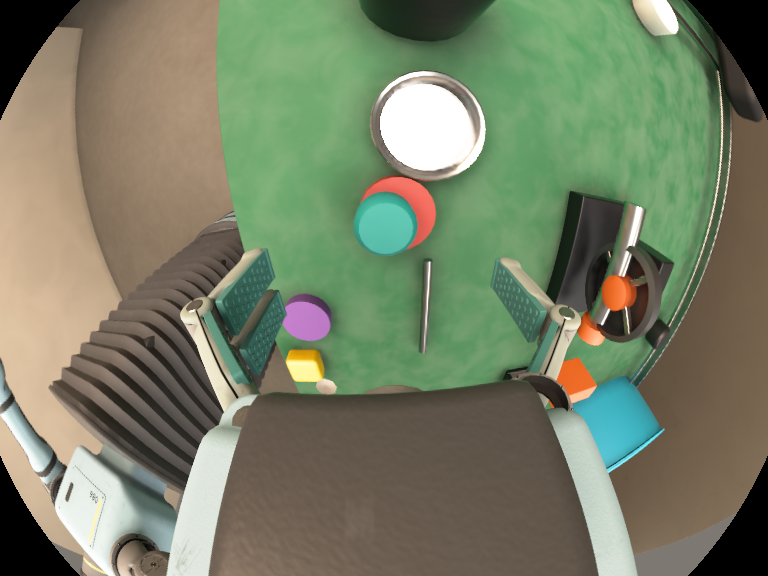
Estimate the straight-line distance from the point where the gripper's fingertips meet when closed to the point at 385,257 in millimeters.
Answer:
132

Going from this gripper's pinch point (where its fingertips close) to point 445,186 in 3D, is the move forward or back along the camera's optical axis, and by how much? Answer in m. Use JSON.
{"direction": "forward", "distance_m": 0.091}

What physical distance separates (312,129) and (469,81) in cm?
15.1

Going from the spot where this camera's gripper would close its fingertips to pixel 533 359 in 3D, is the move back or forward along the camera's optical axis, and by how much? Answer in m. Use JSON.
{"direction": "back", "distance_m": 0.060}

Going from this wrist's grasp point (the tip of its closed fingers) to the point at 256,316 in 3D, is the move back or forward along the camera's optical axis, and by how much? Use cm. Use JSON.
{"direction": "back", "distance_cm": 1.9}

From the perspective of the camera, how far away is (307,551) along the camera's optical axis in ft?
0.03

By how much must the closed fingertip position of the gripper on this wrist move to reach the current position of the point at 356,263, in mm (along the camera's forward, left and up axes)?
(132, 30, 20)

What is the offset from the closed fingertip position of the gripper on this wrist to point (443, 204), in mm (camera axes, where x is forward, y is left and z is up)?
(100, -57, 76)

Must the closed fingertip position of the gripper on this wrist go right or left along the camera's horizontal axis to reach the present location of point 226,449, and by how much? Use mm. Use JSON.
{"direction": "left", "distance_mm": 30}

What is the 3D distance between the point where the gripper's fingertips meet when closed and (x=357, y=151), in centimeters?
14.0

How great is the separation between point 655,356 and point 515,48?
881 mm

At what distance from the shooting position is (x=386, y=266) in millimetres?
268

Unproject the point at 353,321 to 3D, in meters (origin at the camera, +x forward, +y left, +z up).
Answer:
(0.306, 0.037, -0.041)

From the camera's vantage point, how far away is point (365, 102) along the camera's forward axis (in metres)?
0.18

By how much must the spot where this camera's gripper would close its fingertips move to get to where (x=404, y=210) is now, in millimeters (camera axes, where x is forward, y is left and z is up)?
(60, -16, 55)

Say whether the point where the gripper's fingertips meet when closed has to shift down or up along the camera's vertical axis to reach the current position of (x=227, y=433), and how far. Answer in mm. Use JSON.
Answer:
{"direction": "down", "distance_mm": 34}

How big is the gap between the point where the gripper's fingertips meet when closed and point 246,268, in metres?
0.07

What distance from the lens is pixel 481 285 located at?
284 mm

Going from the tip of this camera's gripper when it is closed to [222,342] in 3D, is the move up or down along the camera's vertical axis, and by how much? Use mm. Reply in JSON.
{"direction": "down", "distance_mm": 22}

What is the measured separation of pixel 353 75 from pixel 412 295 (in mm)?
238
